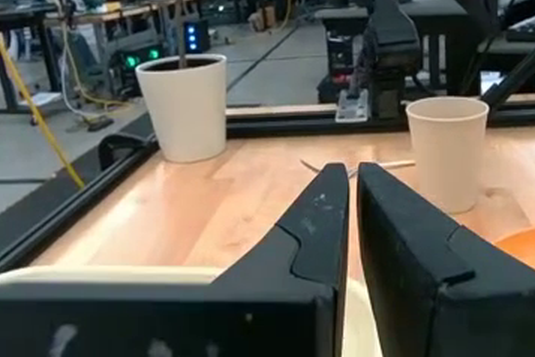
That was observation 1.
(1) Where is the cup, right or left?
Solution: right
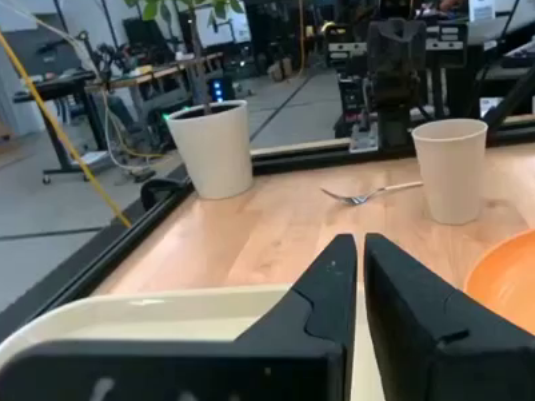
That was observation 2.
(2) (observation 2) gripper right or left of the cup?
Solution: left
